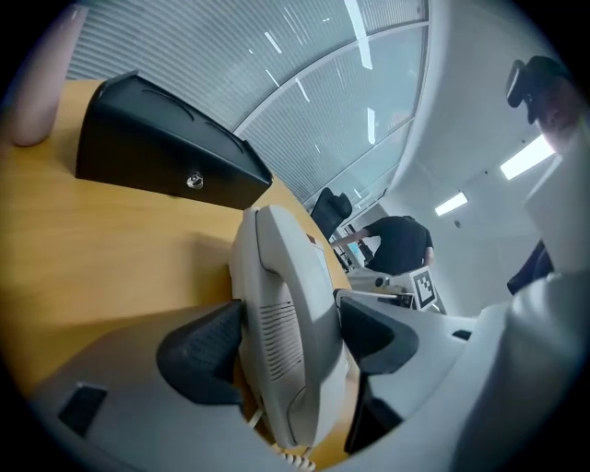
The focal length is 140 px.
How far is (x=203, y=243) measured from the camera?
14.4 cm

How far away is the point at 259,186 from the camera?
0.717ft

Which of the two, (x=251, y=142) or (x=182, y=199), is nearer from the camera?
(x=182, y=199)

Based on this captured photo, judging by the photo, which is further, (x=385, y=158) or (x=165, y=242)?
(x=385, y=158)

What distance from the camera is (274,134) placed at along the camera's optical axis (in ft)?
2.297

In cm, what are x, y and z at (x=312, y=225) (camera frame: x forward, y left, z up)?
(73.4, -9.9, 4.7)

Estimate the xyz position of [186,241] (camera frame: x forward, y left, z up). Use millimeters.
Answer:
(127, 115, -7)

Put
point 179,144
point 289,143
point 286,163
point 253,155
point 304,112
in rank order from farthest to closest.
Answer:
1. point 286,163
2. point 289,143
3. point 304,112
4. point 253,155
5. point 179,144

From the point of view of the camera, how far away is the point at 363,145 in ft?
3.844

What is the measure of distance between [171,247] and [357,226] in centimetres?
658.6

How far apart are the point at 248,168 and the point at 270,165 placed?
0.814 metres

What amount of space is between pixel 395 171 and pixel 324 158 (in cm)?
223.9

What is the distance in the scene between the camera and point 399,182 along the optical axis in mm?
3394

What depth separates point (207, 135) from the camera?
0.479 ft

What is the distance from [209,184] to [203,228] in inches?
2.29

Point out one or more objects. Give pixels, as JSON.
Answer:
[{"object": "handset", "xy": [314, 313]}]

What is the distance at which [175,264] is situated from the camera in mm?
104

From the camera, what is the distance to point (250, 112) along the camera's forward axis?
0.526 metres
